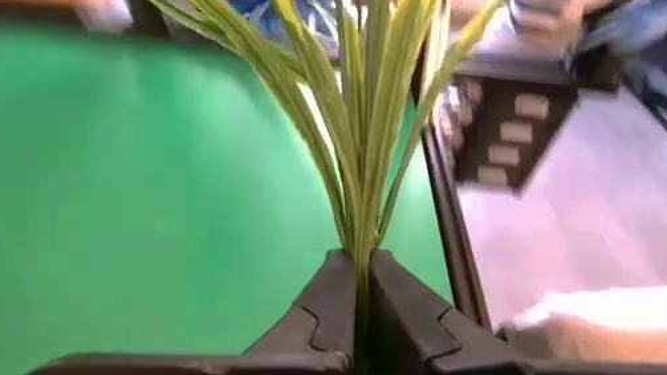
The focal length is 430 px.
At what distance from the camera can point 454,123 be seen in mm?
679

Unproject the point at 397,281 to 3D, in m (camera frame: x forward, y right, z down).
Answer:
(0.085, 0.012, 0.019)

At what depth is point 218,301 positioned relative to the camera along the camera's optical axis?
31.6 centimetres

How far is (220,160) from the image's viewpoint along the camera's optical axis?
43.0 centimetres

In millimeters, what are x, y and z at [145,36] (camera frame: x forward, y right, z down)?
(567, -255, -204)

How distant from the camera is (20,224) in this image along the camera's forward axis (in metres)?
0.332

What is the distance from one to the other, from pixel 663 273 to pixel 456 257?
1.587m

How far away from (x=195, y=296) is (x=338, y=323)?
0.276 m

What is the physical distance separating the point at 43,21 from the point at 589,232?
177.8 cm

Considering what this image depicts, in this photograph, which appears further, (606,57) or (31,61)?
(606,57)

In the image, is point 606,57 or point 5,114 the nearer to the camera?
point 5,114

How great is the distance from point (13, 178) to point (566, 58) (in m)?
0.710

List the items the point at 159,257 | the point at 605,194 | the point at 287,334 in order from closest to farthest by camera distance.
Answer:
1. the point at 287,334
2. the point at 159,257
3. the point at 605,194

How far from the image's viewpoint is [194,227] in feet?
1.189

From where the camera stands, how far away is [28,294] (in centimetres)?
29.1

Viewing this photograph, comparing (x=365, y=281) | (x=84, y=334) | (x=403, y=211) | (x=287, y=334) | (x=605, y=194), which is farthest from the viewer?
(x=605, y=194)

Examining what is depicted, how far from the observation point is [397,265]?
95 millimetres

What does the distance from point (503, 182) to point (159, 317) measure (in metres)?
0.636

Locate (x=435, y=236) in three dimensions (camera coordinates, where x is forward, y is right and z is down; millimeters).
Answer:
(402, 93, 45)

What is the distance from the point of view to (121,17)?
0.554 metres

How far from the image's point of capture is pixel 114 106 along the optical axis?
0.465 metres

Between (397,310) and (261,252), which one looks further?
(261,252)

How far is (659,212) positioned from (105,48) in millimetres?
2077
